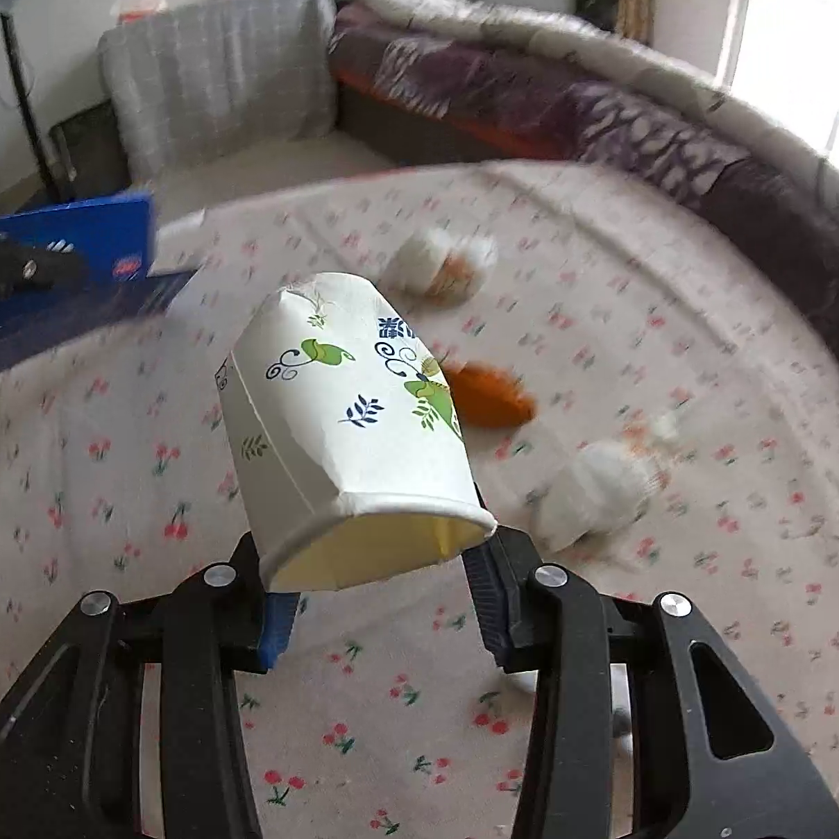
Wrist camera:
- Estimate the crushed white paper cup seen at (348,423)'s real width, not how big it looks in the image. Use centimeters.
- Somewhere near 4.9 cm.
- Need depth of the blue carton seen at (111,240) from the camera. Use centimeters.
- Somewhere near 15.7 cm.
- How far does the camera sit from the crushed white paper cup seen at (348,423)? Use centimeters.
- Estimated at 7.5 cm.
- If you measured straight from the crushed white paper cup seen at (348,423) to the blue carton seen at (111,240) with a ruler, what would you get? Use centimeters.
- 16.2 cm
